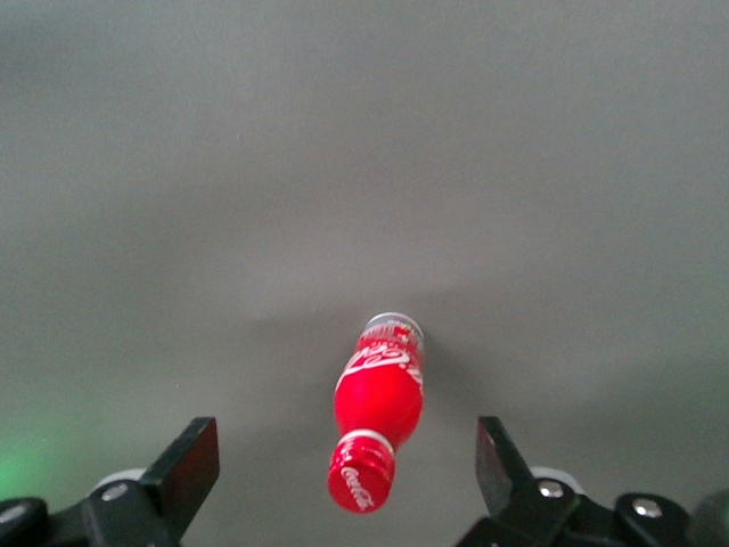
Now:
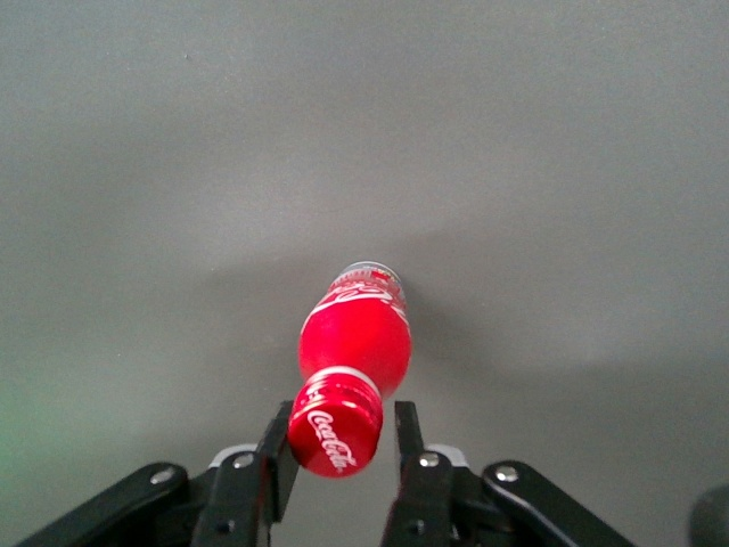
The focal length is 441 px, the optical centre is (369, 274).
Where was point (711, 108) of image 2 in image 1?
[693, 185]
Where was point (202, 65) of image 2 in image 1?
[251, 144]
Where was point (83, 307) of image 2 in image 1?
[147, 345]
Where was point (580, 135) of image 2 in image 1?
[578, 206]
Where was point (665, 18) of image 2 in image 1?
[652, 109]
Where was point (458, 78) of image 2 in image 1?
[472, 157]
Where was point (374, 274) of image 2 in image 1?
[396, 330]
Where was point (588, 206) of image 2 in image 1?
[585, 267]
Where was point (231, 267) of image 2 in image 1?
[275, 314]
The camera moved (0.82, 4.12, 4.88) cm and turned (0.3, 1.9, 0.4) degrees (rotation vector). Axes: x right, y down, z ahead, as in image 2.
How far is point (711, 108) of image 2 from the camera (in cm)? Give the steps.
Same point in image 1: (693, 185)
Lens distortion: small
Without the rotation = (693, 185) rotated by (-0.3, -1.9, -0.4) degrees = (670, 187)
Disparity in y = 187 - 108 = 79 px
Pixels from centre = 187 - 274 = -87 px
Depth = (focal length * move down - pixels from centre * move ahead) / disparity = (441 * 4.12 - (-87) * 4.88) / 79 = (1816.92 - (-424.56)) / 79 = 2241.48 / 79 = 28.4 cm
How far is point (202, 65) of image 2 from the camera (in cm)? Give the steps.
Same point in image 1: (251, 144)
Lens distortion: small
Without the rotation = (251, 144) rotated by (-0.3, -1.9, -0.4) degrees = (234, 146)
Disparity in y = 146 - 65 = 81 px
Pixels from centre = 146 - 274 = -128 px
Depth = (focal length * move down - pixels from centre * move ahead) / disparity = (441 * 4.12 - (-128) * 4.88) / 81 = (1816.92 - (-624.64)) / 81 = 2441.56 / 81 = 30.1 cm
